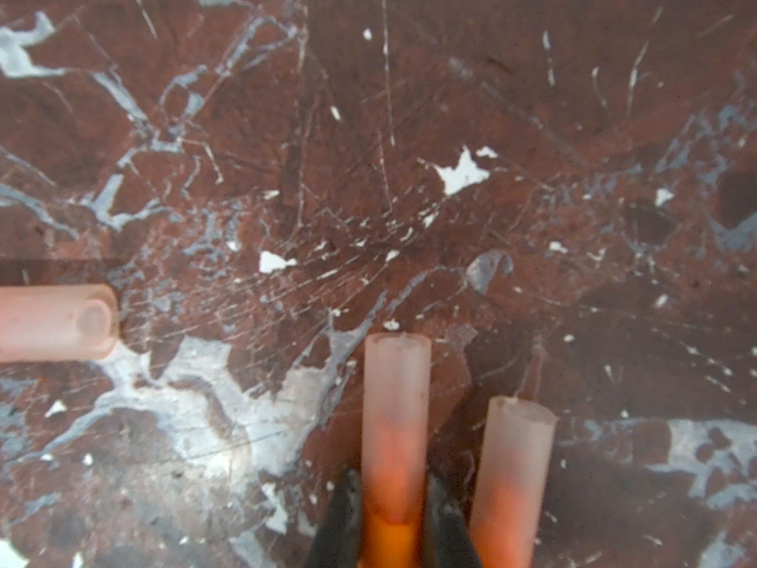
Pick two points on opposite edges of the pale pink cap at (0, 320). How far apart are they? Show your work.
Physical span ≈ 1.4 cm
Edge pixels: (0, 287), (2, 361)
Span in pixels = sqrt((2 - 0)^2 + (361 - 287)^2) = 74 px
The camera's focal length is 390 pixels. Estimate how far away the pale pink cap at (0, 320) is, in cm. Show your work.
Depth = focal length * physical span / span in pixels = 390 * 1.4 / 74 = 7.4 cm
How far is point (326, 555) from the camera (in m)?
0.066
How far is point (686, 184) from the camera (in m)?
0.098
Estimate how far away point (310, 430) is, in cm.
9.6
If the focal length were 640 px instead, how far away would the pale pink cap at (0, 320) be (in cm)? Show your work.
Depth = focal length * physical span / span in pixels = 640 * 1.4 / 74 = 12.1 cm
